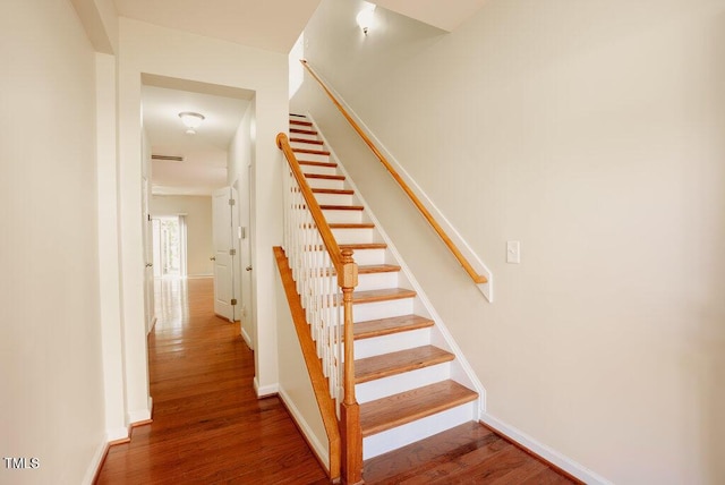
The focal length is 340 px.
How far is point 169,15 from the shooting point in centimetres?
216

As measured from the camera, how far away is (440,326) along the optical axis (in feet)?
8.11

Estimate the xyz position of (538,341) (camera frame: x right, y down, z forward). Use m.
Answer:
(0.96, 0.54, 1.86)

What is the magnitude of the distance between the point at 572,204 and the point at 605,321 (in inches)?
22.2

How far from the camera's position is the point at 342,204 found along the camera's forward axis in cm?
351

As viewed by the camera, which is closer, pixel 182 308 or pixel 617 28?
pixel 617 28

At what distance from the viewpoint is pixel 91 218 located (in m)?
1.86

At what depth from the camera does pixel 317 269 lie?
1.93 meters

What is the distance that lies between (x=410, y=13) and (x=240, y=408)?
113 inches

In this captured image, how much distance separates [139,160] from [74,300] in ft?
3.42

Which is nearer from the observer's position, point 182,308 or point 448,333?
point 448,333

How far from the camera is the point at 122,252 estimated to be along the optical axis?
7.09 feet

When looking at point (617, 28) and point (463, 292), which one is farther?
point (463, 292)

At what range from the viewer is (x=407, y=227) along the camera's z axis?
9.25 ft

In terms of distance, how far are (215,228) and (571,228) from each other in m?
5.02

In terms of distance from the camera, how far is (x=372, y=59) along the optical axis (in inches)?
131

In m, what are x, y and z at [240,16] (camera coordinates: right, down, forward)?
(-0.78, -1.44, 2.19)

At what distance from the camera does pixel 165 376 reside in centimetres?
301

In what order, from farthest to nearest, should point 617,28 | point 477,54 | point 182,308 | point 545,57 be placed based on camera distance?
point 182,308 → point 477,54 → point 545,57 → point 617,28

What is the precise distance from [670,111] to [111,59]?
9.28 feet

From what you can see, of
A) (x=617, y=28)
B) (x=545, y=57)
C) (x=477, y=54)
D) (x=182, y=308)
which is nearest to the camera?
(x=617, y=28)

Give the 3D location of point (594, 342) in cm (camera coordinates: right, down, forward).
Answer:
(110, 47, 162)

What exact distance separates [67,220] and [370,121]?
8.36ft
